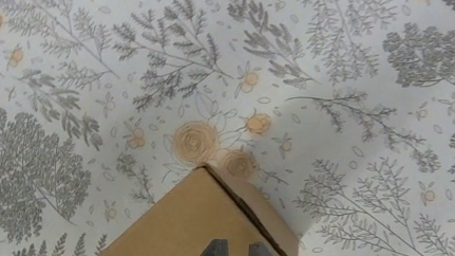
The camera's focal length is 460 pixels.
Operator: Quick sanity check: is the box @ (214, 207) closer than 2.1 cm to the end effector tips?
[a] No
[b] Yes
Robot: a
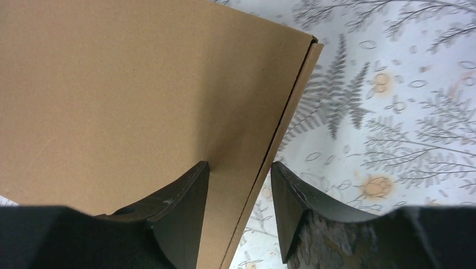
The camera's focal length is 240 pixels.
Operator: Quick sanity check: is the box @ (152, 85) closer than 3 cm to the end effector tips?
[a] No
[b] Yes
Robot: a
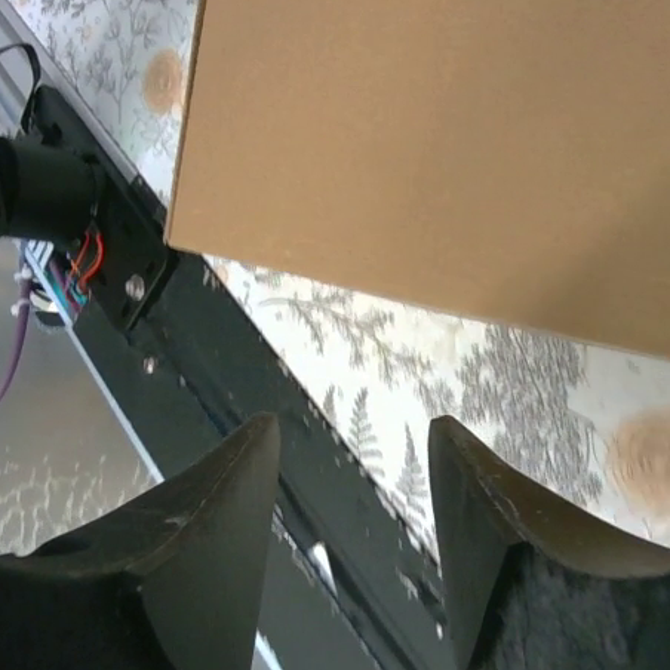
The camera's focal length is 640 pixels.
Operator: Quick sanity check: is the box @ (540, 157) closer than 30 cm to the end effector tips?
[a] Yes
[b] No
Robot: a
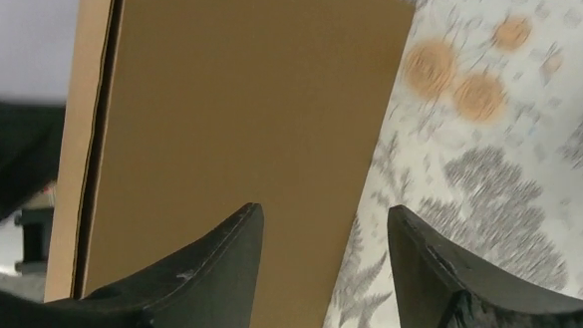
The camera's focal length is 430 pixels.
Operator: Quick sanity check: is the box @ (239, 47) closer than 4.4 cm to the end effector tips?
[a] Yes
[b] No
Robot: b
